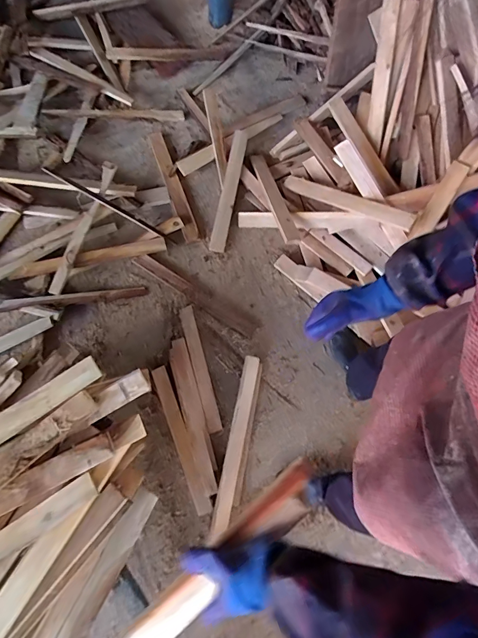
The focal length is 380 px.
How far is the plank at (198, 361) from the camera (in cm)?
118.8
